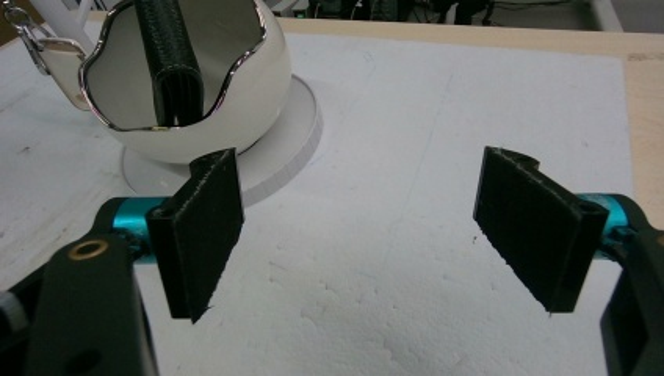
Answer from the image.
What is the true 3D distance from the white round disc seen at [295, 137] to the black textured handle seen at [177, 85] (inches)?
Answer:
Roughly 4.2 in
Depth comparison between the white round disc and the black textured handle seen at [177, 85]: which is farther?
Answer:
The white round disc
